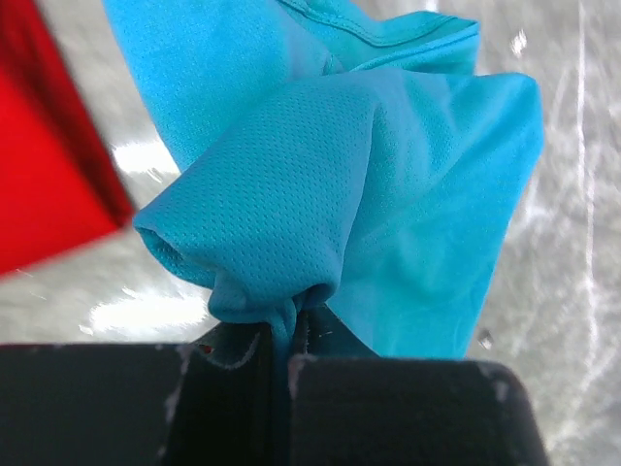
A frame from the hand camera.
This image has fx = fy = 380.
| pixel column 597, row 436 z-depth | 12.3 inches |
| pixel column 400, row 329 depth value | 9.0 inches |
| pixel column 610, row 149 / pixel column 542, row 429 distance | 8.6 inches |
| pixel column 122, row 161 distance from viewpoint | 7.9 inches |
| viewer distance to pixel column 542, row 429 | 11.8 inches |
| pixel column 610, row 149 behind pixel column 192, row 67 (depth) | 3.7 inches |
| depth to pixel column 81, row 104 | 7.5 inches |
